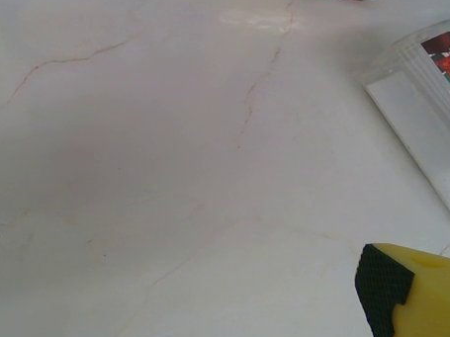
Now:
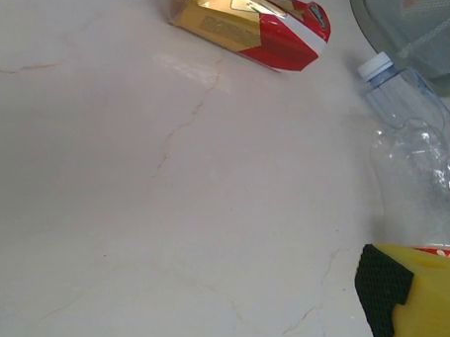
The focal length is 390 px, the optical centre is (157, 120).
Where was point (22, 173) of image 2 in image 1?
[113, 150]
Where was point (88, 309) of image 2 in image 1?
[200, 269]
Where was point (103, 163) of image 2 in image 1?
[188, 128]
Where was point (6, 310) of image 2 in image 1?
[124, 277]
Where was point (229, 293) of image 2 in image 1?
[345, 238]
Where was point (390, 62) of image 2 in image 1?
out of view
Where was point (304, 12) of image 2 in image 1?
out of view
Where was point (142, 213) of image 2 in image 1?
[237, 171]
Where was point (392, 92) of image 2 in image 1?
out of view
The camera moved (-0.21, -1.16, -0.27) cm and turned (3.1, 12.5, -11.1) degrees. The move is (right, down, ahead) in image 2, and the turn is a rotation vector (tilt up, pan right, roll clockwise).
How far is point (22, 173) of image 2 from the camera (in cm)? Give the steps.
Same point in image 1: (113, 150)
Lens distortion: small
Corrected for the turn = (113, 150) rotated by (-3.1, -12.5, 11.1) degrees = (16, 155)
Shift in y = 155 - 173 = -18 px
Pixels from centre = 155 - 120 = 35 px
Depth = (focal length × move down - pixels from centre × move ahead) / shift = (390 × (-1.16) - 35 × (-0.27)) / (-18) = (-452.4 - (-9.45)) / (-18) = -442.95 / (-18) = 24.6 cm
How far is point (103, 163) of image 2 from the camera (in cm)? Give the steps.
Same point in image 1: (188, 128)
Lens distortion: small
Corrected for the turn = (188, 128) rotated by (-3.1, -12.5, 11.1) degrees = (99, 147)
Shift in y = 147 - 163 = -16 px
Pixels from centre = 147 - 120 = 27 px
Depth = (focal length × move down - pixels from centre × move ahead) / shift = (390 × (-1.16) - 27 × (-0.27)) / (-16) = (-452.4 - (-7.29)) / (-16) = -445.11 / (-16) = 27.8 cm
